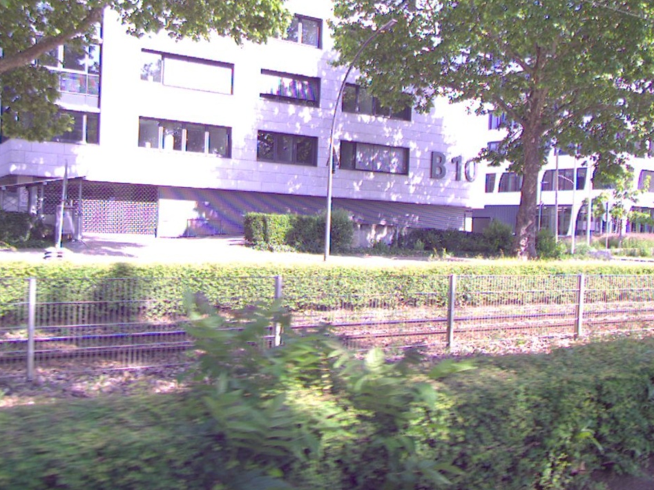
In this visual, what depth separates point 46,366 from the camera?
6.35 m

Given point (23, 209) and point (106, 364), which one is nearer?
point (106, 364)

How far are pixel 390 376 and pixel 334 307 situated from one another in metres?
4.72

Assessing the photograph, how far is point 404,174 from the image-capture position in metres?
43.4

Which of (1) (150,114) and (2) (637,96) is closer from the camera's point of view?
(2) (637,96)

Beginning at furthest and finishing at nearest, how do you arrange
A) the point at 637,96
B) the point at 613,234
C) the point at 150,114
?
the point at 613,234, the point at 150,114, the point at 637,96

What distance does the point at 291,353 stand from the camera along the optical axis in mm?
2828

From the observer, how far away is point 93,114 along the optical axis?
1276 inches

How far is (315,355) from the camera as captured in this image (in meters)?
3.07

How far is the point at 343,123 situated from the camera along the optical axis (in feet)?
133

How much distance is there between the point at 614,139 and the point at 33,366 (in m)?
28.9

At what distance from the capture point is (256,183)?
37501mm

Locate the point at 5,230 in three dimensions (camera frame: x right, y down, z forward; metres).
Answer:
(-11.45, -0.49, 23.23)

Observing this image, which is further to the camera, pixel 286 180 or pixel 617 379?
pixel 286 180

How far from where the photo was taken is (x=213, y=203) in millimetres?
36675

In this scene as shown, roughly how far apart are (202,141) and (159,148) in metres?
2.52

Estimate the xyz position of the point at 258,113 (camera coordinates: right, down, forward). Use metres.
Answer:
(-3.82, -6.98, 37.34)

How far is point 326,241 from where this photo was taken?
30.5 m

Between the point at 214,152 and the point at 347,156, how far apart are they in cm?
927

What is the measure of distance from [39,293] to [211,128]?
30.4 m

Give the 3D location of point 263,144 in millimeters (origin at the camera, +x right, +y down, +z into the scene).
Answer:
(-3992, -5928, 41664)

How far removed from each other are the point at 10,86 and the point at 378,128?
24.2 m

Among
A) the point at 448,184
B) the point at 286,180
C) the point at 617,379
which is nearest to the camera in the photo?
the point at 617,379
